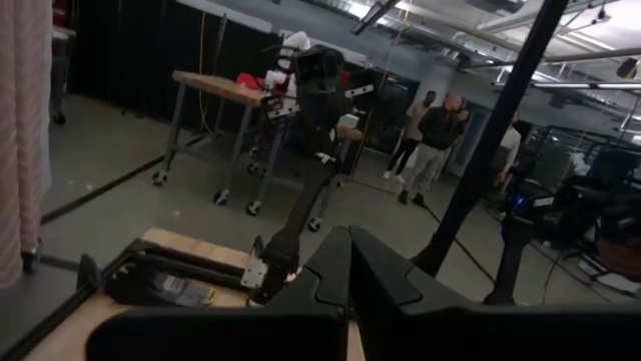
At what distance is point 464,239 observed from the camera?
13.565ft

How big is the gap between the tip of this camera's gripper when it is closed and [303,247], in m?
2.734

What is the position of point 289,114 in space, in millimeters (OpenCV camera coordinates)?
(-50, -104, 494)

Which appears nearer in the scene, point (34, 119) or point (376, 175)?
point (34, 119)

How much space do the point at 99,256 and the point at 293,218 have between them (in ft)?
5.405

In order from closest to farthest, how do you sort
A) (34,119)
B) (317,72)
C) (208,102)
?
(317,72) → (34,119) → (208,102)

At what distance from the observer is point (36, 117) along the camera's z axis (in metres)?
1.206

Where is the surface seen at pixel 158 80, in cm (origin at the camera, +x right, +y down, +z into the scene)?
(-221.3, -138.7, 435.2)

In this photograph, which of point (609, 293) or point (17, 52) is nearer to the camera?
point (17, 52)

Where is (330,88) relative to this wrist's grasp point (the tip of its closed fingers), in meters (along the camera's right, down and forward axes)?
(0.001, -0.155, 0.356)

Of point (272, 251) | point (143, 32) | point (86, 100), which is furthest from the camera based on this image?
point (86, 100)

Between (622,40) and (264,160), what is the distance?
4.098 m

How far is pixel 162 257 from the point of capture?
2.705 ft

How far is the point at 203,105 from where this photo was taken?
3.815 meters

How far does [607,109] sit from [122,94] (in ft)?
22.003

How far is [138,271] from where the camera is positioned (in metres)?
0.745

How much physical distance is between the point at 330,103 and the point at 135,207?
2547mm

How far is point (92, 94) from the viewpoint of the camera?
4.441 m

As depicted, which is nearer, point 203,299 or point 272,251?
point 203,299

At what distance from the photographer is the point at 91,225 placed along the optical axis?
2.117 m

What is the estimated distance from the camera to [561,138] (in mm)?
4563

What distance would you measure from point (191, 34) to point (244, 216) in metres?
2.751

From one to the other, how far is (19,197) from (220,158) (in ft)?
6.887

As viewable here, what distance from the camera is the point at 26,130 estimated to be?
115.0 centimetres

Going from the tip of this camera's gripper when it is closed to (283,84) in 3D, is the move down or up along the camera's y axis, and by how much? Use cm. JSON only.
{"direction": "up", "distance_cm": 84.4}

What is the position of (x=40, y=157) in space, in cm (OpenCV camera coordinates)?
(-113.2, -10.2, 128.7)

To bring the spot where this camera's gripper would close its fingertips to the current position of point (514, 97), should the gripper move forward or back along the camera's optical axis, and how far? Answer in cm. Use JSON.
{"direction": "forward", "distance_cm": 56.4}
